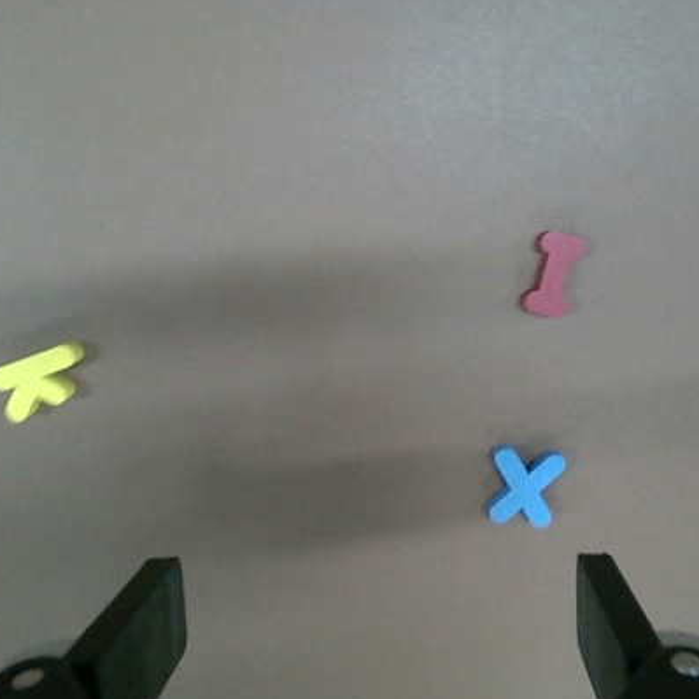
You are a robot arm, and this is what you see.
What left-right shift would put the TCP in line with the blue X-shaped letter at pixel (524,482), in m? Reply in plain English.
For the fingers to line up with the blue X-shaped letter at pixel (524,482), the hand should shift 0.051m right.
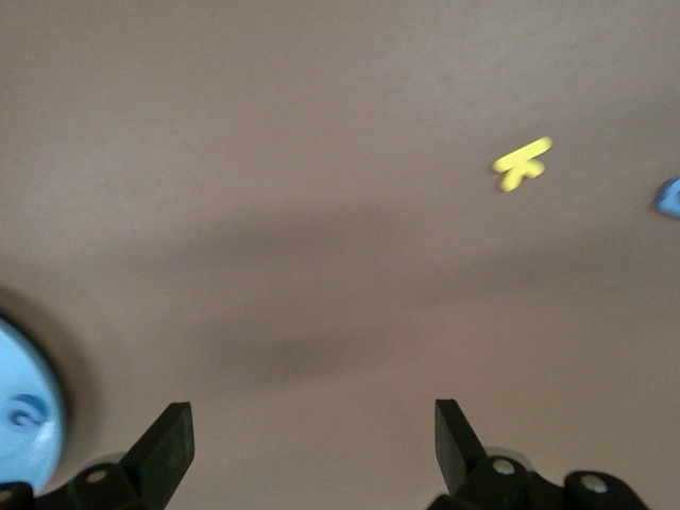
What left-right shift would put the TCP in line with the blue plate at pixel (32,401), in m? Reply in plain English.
For the fingers to line up with the blue plate at pixel (32,401), the hand should shift 0.238m left.
